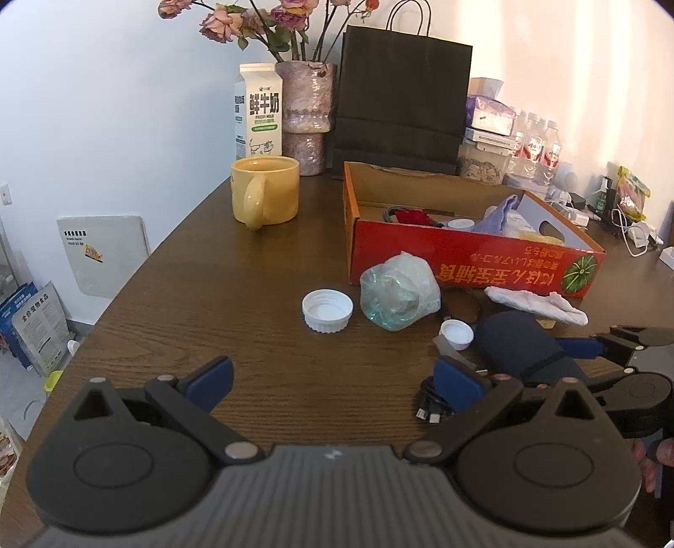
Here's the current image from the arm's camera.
Judge whether the pouch near 522,345 lies more than 10 centimetres away from the camera. (Y/N) Y
Can you tell how far the black paper bag near 399,97 is from the camera, in centimetres? Answer in a sentence. The camera is 52.9 centimetres from the black paper bag near 399,97.
How far do you reckon the pouch near 522,345 is from pixel 445,383, in centimetres? Tell me briefly. Approximately 14.2 centimetres.
What is the direct line distance between the yellow mug near 265,191 and the milk carton near 258,110, in centimetres? Answer in a sentence. I get 22.8 centimetres.
